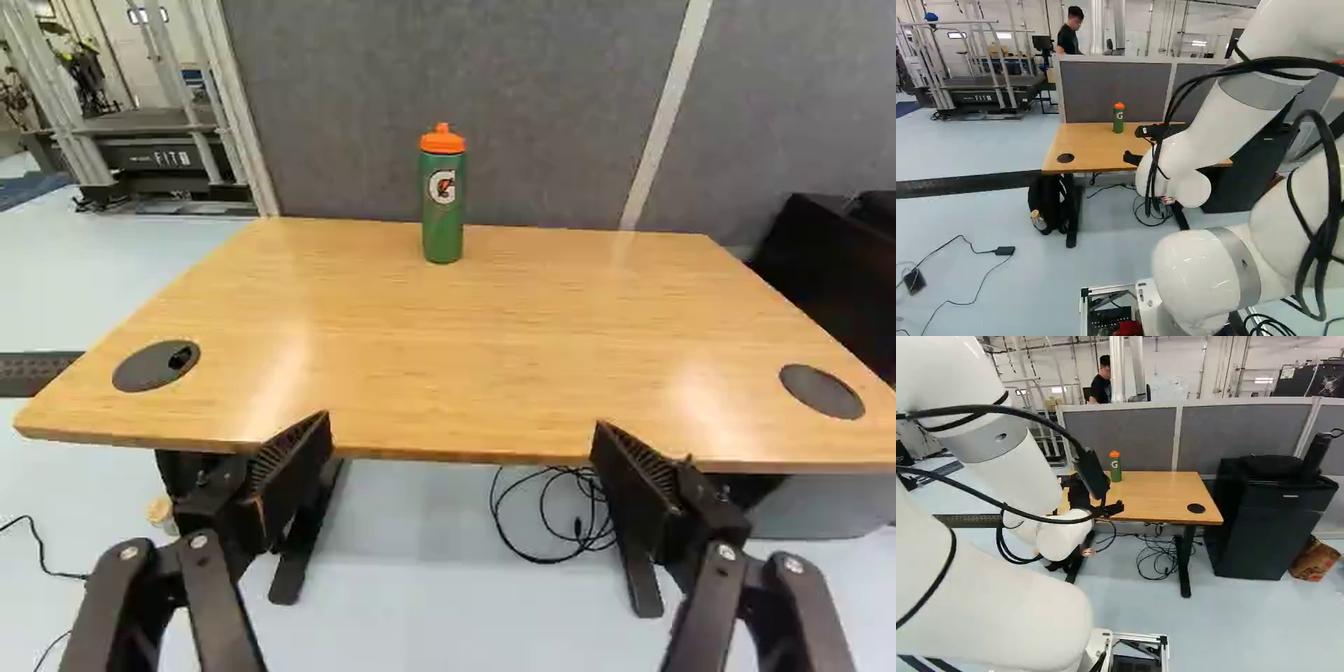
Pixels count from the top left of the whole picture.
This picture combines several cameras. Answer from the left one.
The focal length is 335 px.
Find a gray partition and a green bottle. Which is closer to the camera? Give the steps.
Gray partition: at (462, 83), depth ≈ 63.4 cm
Green bottle: at (441, 209), depth ≈ 56.0 cm
Depths: 56.0 < 63.4
Closer: green bottle
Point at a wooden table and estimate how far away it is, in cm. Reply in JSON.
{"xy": [421, 336], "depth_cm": 46.0}
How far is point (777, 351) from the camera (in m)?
0.445
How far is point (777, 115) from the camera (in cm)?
62.4
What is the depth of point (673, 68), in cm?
59.9
